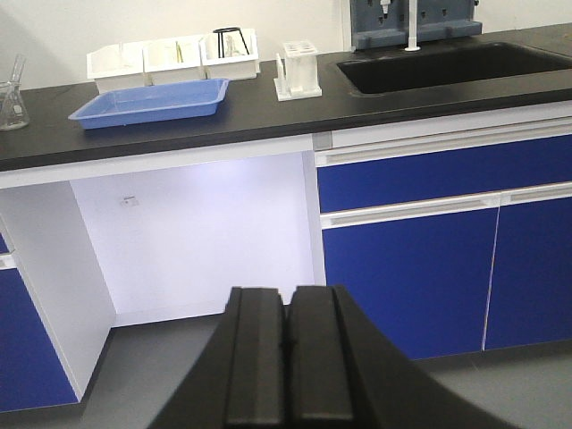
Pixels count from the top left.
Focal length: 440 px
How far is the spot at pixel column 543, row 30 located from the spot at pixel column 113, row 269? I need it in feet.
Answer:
5.1 feet.
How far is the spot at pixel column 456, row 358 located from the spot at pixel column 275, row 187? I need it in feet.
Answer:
2.3 feet.
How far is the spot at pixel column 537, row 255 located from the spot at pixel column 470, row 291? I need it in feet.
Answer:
0.6 feet.
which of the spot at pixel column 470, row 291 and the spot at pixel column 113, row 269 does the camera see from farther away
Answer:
The spot at pixel column 113, row 269.
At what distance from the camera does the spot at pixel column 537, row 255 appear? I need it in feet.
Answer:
3.4 feet.
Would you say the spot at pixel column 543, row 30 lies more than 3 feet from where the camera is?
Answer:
Yes.
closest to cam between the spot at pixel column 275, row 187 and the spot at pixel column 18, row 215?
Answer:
The spot at pixel column 18, row 215.
